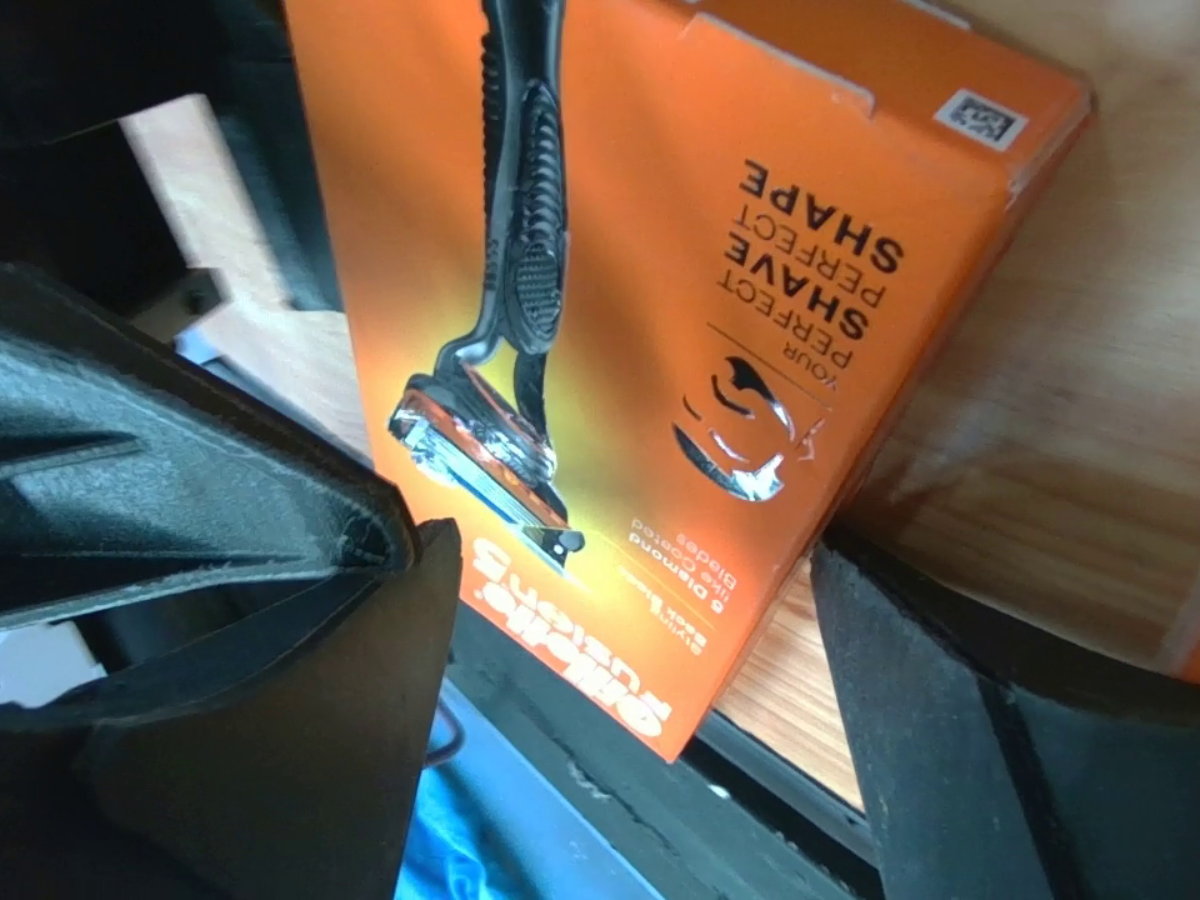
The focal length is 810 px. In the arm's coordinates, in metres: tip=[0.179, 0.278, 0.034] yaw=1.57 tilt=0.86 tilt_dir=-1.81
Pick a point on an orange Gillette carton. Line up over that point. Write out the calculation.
Orange Gillette carton: at (675, 198)
Spot straight below the gripper: (648, 535)
Offset right in the picture ~ 0.007 m
Offset up in the picture ~ 0.068 m
Picture right, in the arm's axes = (cos(yaw), sin(yaw)) = (cos(1.57), sin(1.57)) = (0.001, 1.000)
Picture up, in the arm's axes = (-sin(yaw), cos(yaw)) = (-1.000, 0.001)
Move = offset right * picture right + offset up * picture up = 0.007 * (0.001, 1.000) + 0.068 * (-1.000, 0.001) = (-0.068, 0.007) m
Target = tip + move = (0.179, 0.278) + (-0.068, 0.007) = (0.111, 0.285) m
Length of the move = sqrt((-0.068)**2 + 0.007**2) = 0.068 m
Lined up before the move (within 0.02 m)? 0.068 >= 0.02, so no
